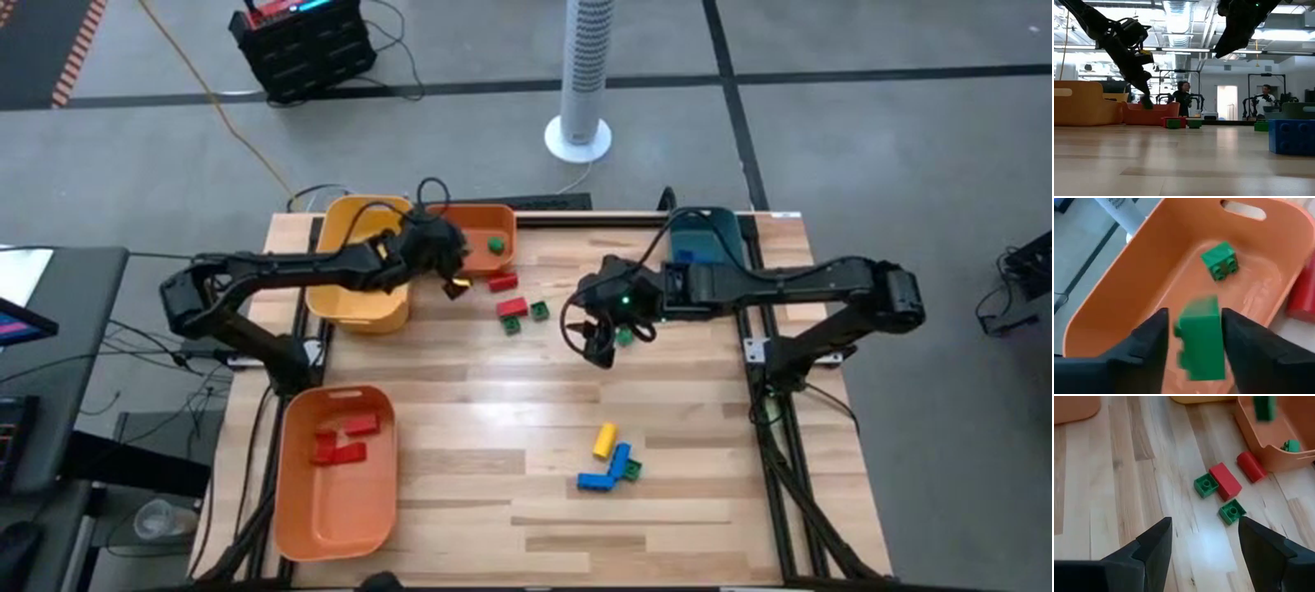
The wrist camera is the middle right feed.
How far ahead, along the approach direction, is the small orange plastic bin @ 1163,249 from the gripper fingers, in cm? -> 13.5 cm
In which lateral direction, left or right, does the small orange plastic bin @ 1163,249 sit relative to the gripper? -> Left
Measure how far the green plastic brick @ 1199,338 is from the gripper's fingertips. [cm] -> 1.7 cm
